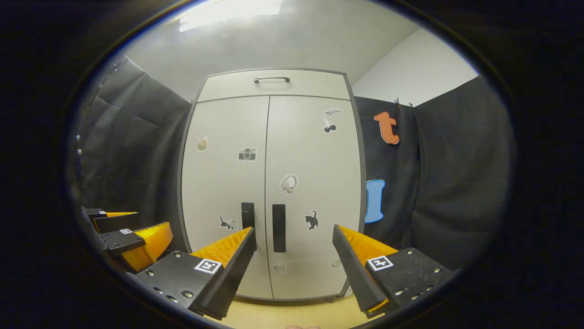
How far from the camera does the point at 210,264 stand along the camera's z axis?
0.211 feet

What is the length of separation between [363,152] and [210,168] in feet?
1.34

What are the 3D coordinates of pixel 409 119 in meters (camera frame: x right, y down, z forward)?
(0.916, -0.433, 0.808)

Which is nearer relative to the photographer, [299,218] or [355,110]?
[299,218]

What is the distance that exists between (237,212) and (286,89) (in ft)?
1.37

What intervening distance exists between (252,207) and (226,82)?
46.4 cm

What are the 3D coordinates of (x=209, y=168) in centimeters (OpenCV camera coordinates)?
(-21.2, 0.2, 33.2)

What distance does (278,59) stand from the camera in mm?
1569

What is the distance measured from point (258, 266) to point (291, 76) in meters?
0.67

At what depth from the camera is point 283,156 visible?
352mm

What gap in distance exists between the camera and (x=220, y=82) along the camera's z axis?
386mm

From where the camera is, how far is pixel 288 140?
0.36 m

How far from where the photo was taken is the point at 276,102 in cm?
37.8

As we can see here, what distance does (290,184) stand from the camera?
34.2 centimetres

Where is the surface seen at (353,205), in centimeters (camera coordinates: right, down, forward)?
(15.7, 11.0, 34.2)

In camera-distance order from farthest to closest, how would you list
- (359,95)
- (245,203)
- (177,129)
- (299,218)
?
(359,95), (177,129), (299,218), (245,203)

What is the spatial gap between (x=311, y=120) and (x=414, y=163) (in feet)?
2.91

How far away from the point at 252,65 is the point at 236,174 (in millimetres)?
2187

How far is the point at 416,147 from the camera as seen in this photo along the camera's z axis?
766mm

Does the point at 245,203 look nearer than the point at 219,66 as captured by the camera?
Yes

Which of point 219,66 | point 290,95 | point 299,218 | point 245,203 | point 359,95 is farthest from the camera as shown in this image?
point 359,95

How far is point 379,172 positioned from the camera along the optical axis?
0.79m
